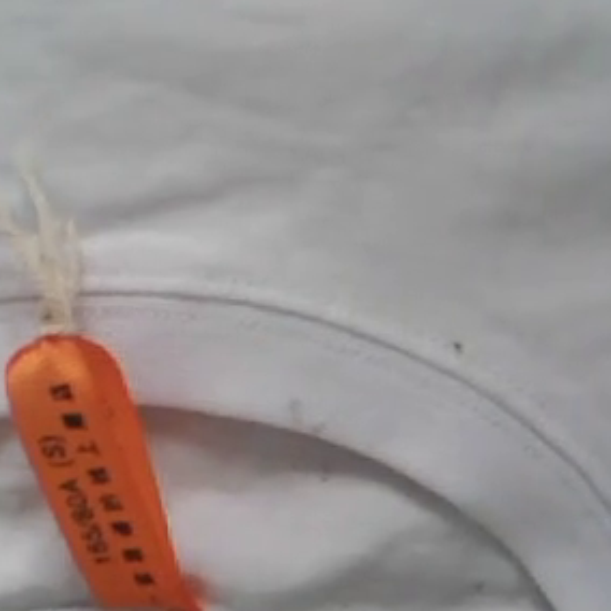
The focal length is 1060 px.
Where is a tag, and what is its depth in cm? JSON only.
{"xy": [78, 420], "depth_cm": 15.0}
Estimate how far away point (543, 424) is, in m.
0.169
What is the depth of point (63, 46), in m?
0.159
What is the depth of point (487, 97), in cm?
16.1
